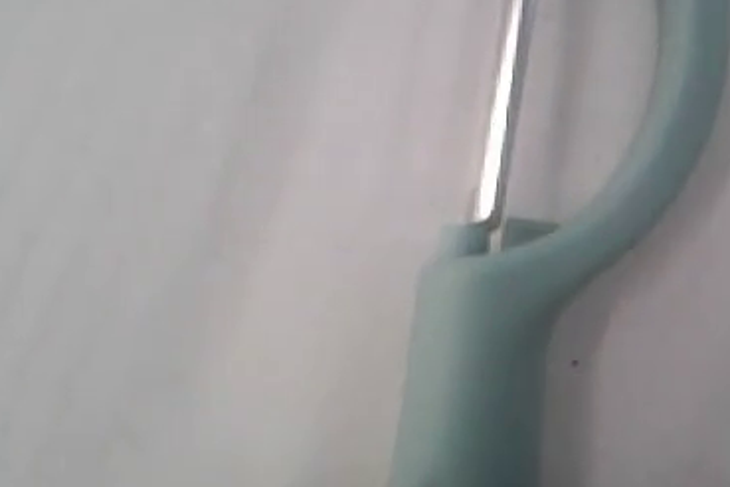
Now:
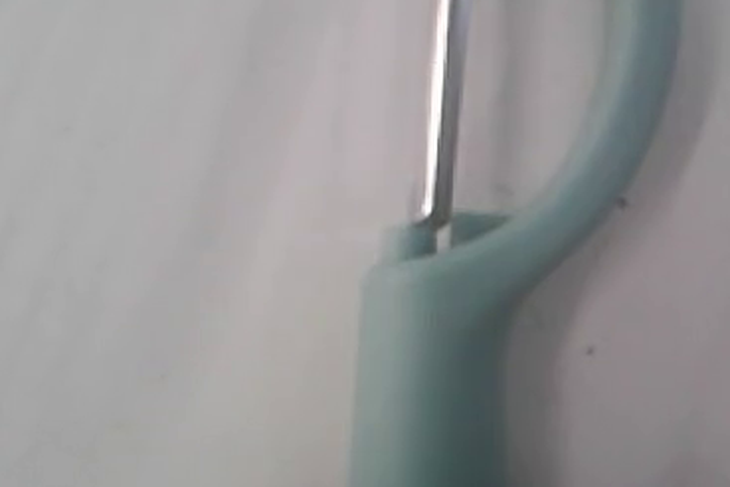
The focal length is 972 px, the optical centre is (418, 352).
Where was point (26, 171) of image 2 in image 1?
[55, 216]
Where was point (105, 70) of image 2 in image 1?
[130, 124]
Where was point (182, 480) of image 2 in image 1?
out of view
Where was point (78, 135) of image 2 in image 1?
[103, 183]
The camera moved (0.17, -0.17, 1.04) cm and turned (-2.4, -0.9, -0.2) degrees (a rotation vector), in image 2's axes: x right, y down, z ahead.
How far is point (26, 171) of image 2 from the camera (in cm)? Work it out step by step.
In image 1: (55, 216)
Lens distortion: small
Corrected for the turn = (55, 216) rotated by (2.4, 0.9, 0.2) degrees = (70, 174)
Parallax in x = 70 − 26 = 44 px
Pixels from centre = 70 − 418 = -348 px
Depth = (focal length × move right − pixels from centre × move ahead) ÷ parallax = (972 × 0.17 − (-348) × 1.04) ÷ 44 = (165.24 − (-361.92)) ÷ 44 = 527.16 ÷ 44 = 12.0 cm
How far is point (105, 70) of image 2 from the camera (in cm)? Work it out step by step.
In image 1: (130, 124)
Lens distortion: small
Corrected for the turn = (130, 124) rotated by (2.4, 0.9, 0.2) degrees = (144, 81)
Parallax in x = 144 − 105 = 39 px
Pixels from centre = 144 − 418 = -274 px
Depth = (focal length × move right − pixels from centre × move ahead) ÷ parallax = (972 × 0.17 − (-274) × 1.04) ÷ 39 = (165.24 − (-284.96)) ÷ 39 = 450.2 ÷ 39 = 11.5 cm
